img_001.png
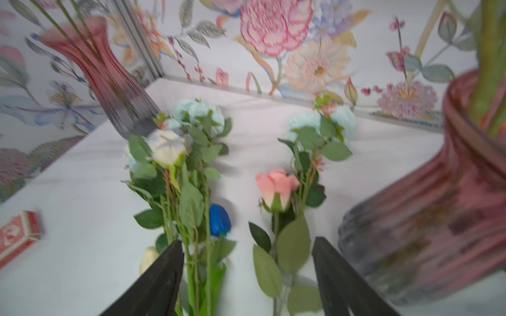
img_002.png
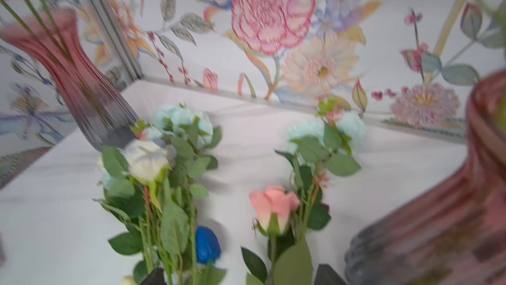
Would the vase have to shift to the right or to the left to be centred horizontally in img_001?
left

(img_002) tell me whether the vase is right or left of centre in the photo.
right

